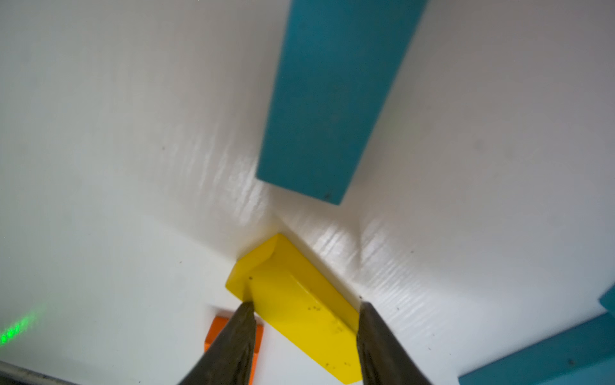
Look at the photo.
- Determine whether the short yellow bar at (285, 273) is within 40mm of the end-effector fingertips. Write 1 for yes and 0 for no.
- 1
